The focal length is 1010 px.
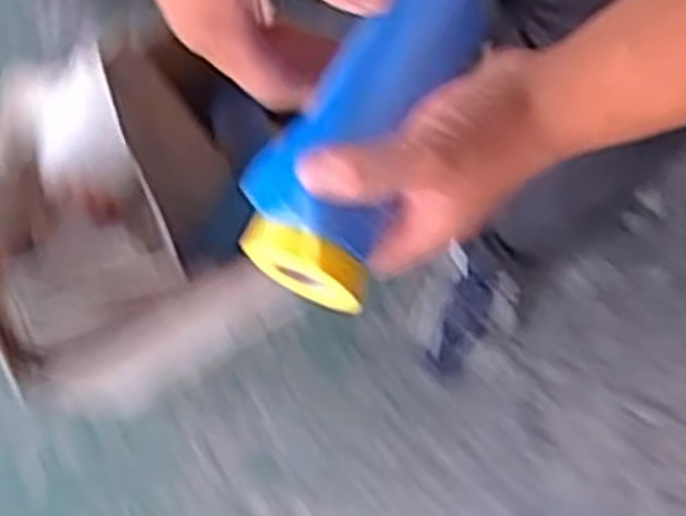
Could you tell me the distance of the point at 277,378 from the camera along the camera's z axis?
1343 mm

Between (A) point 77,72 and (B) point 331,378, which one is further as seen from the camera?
(B) point 331,378

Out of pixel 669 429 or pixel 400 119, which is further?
pixel 669 429

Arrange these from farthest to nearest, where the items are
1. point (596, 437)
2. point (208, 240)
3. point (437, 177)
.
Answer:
point (596, 437)
point (208, 240)
point (437, 177)

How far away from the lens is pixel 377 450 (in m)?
1.323

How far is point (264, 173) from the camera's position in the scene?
0.461m

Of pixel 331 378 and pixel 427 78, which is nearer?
pixel 427 78

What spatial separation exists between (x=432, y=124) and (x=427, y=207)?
4.1 centimetres

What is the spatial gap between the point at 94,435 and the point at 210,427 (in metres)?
0.146

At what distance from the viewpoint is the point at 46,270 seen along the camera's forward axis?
106.9 cm

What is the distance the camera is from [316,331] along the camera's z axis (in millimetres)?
1353

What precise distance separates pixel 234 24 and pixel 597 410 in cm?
97.9

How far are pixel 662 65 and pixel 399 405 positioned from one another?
0.937m

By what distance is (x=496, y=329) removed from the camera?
1.297 m

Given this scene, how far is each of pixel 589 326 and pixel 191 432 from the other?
533mm

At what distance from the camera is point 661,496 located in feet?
4.243

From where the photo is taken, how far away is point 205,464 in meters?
1.313

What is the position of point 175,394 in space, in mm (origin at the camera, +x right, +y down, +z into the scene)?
(-217, 177, 1323)

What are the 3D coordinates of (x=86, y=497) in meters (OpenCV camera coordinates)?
(-0.320, 0.299, 1.278)

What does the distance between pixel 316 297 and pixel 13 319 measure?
0.645 metres

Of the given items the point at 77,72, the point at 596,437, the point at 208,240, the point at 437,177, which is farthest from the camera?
the point at 596,437

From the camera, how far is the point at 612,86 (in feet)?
1.429

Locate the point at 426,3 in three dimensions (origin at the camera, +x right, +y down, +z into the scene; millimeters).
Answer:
(41, -124, 490)
